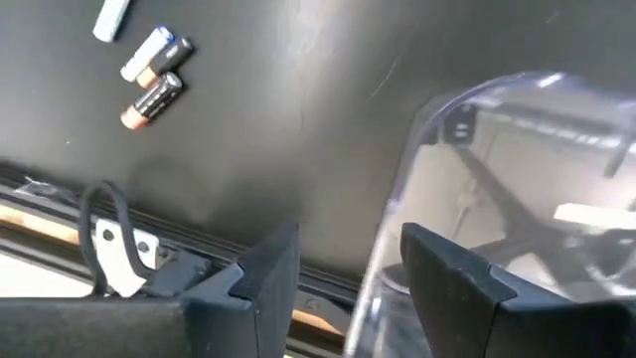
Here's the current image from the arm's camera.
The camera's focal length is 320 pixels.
If this photo were printed as a transparency, would the dark copper-tipped battery near <166, 89> appear on the right or left when viewed face-up?
Left
Placing a thin print of this photo face up on a lightbox and looking down, which side would the white battery near <162, 36> appear on: left or right?
Left
If the dark copper-tipped battery near <166, 89> slid a bit leftward in the camera's view, would the room between it and the gripper become larger or smaller?
Larger
